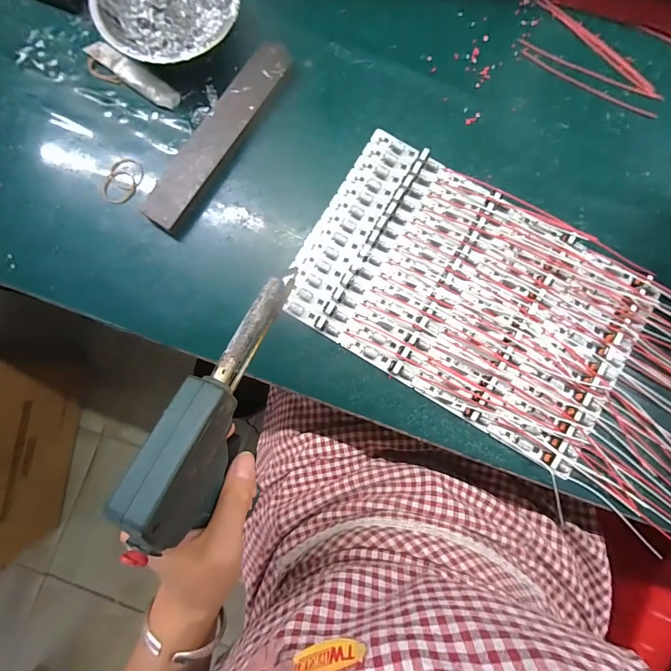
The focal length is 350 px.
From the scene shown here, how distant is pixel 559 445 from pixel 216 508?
274 millimetres

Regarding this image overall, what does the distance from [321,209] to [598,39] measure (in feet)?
1.056

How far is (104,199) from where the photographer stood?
31.9 cm

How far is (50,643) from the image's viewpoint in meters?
1.035

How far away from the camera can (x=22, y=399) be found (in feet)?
2.566

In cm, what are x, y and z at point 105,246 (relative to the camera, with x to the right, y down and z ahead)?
(-21.1, -8.2, 31.8)

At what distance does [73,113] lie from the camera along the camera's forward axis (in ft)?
1.074

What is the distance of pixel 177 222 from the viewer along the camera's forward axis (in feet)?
1.015

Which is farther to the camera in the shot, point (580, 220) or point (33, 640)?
point (33, 640)

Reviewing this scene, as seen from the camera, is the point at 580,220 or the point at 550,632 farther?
the point at 580,220

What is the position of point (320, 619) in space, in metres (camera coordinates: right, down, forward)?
(-0.010, 0.186, 0.232)

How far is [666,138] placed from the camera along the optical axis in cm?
34.4

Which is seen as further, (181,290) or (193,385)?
(181,290)

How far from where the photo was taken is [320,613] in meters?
0.236

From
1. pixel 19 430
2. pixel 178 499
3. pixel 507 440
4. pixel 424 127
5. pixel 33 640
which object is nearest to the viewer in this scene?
pixel 178 499

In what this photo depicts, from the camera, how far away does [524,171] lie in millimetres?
336

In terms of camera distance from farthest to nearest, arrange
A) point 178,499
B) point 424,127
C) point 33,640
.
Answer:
1. point 33,640
2. point 424,127
3. point 178,499

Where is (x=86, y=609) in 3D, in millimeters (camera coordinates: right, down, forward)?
(-746, 818, 1047)

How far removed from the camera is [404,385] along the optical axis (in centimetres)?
31.3

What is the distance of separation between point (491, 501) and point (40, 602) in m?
1.354

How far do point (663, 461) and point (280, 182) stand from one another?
417mm

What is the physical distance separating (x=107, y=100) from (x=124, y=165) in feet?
0.217

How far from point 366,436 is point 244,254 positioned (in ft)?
0.787
